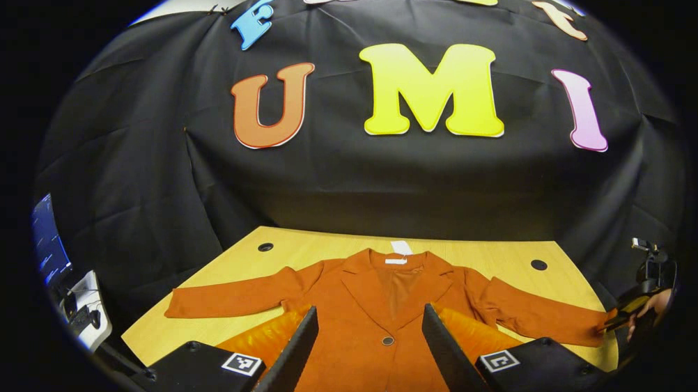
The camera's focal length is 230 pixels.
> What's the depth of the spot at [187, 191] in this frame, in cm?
75.8 centimeters or so.
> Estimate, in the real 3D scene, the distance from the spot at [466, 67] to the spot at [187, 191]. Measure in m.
Just about 1.069 meters.
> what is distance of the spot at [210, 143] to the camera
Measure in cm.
It's 70.9 centimeters away.
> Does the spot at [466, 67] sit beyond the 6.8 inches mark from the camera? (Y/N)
Y
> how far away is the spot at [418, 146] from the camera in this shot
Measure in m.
0.515 meters or so.
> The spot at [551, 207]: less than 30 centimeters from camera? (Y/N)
N
